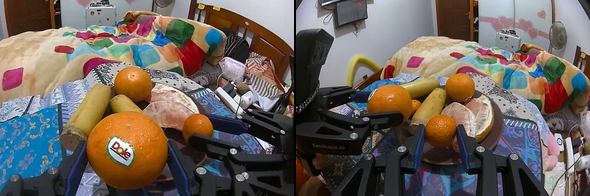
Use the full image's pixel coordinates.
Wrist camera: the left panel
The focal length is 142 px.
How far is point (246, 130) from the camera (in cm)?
11.5
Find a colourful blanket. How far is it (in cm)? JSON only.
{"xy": [104, 50], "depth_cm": 53.2}
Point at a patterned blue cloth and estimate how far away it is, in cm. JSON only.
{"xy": [16, 142], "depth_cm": 17.3}
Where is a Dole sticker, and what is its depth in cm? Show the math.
Location: (127, 150)
Opposite edges: (107, 143), (134, 160)
Apparent size = √((134 - 107)² + (160 - 143)²) = 32 px
Actual size ≈ 2.1 cm
Distance = focal length × actual size / apparent size = 142 × 2.1 / 32 = 9.3 cm
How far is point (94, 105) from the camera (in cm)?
17.4
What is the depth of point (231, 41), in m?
0.799
